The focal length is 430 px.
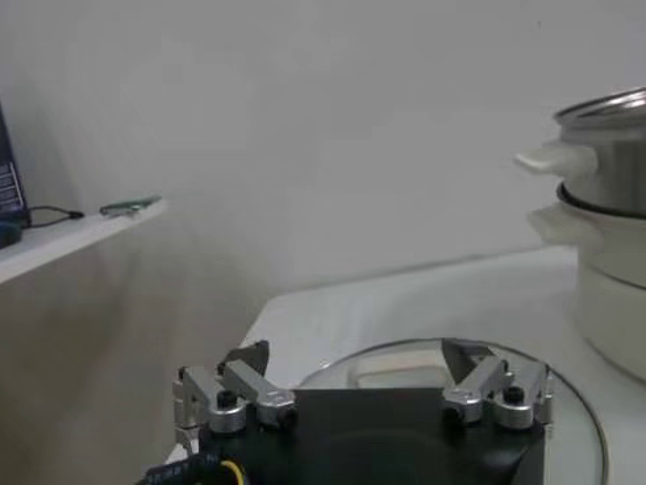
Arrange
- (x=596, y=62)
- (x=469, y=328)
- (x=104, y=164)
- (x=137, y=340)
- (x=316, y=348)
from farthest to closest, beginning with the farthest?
(x=137, y=340) > (x=104, y=164) > (x=596, y=62) > (x=316, y=348) > (x=469, y=328)

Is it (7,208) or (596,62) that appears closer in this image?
(596,62)

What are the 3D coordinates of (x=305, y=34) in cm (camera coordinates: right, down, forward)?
(-2.5, -30.7, 64.3)

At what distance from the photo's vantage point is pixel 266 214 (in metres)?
0.729

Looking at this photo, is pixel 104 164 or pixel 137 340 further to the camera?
pixel 137 340

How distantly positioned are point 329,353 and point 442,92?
40.8cm

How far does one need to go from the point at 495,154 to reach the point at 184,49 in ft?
1.657

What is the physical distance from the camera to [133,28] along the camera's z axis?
2.235 feet

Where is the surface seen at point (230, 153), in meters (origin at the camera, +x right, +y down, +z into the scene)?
(-0.150, -0.145, 0.711)

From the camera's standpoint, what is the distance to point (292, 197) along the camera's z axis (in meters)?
0.714

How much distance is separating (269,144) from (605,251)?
50.3 cm

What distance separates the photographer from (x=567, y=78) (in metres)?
0.601

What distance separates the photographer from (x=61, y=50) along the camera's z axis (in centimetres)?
70.9

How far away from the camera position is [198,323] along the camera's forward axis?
2.645ft

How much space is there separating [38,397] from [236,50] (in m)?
0.807

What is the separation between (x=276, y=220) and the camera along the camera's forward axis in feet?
2.396

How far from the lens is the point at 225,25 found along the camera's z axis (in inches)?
25.90
